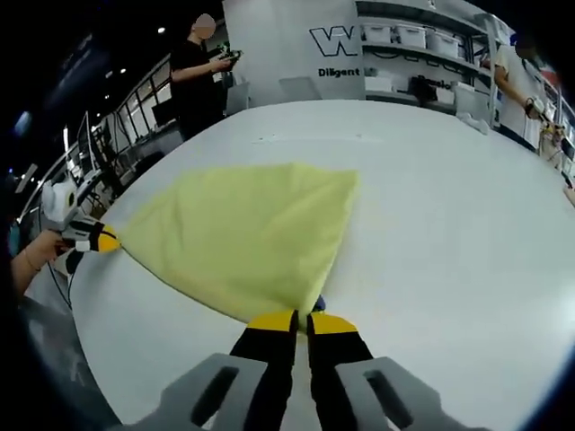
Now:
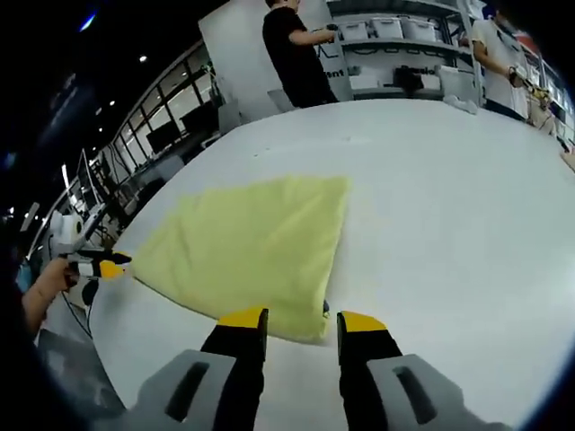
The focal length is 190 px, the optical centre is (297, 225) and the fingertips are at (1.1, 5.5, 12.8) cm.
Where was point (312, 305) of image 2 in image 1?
[307, 299]
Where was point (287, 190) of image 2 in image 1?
[294, 176]
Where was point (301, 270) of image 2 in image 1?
[300, 261]
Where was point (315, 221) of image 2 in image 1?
[321, 211]
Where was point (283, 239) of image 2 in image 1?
[285, 226]
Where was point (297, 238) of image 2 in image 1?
[298, 226]
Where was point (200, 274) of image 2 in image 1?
[190, 252]
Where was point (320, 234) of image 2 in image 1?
[324, 226]
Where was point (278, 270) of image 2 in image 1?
[274, 258]
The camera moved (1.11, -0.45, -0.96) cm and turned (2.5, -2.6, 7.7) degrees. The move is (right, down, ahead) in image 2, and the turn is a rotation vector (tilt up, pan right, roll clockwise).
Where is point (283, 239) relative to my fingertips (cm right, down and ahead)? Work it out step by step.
In image 1: (285, 226)
Lens distortion: small
With the camera's turn undone = (285, 226) rotated by (-2.5, 2.6, -7.7) degrees = (294, 235)
Parallax in x = 294 - 283 = 11 px
Pixels from centre = 294 - 297 = -3 px
Depth = (focal length * move right - pixels from centre * move ahead) / parallax = (190 * 1.11 - (-3) * (-0.96)) / 11 = (210.9 - 2.88) / 11 = 208.02 / 11 = 18.9 cm
Right of the camera = (x - centre x) * depth / focal length = (283 - 297) * 18.9 / 190 = -1.4 cm
Down from the camera = (y - centre y) * depth / focal length = (239 - 225) * 18.9 / 190 = 1.4 cm
From the fingertips = (right, down, depth) - fingertips = (-1.4, 1.4, 18.9) - (1.1, 5.5, 12.8) = (-2.5, -4.1, 6.1) cm
Between the fingers? no
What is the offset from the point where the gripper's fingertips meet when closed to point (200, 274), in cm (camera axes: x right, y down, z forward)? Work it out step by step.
In image 1: (190, 252)
Lens distortion: too large to triangulate
Depth by eye ≈ 20.0 cm
Right of the camera ≈ -11.6 cm
Down from the camera ≈ 5.9 cm
From the fingertips = (right, down, depth) - fingertips = (-11.6, 5.9, 20.0) - (1.1, 5.5, 12.8) = (-12.7, 0.4, 7.2) cm
Between the fingers? no
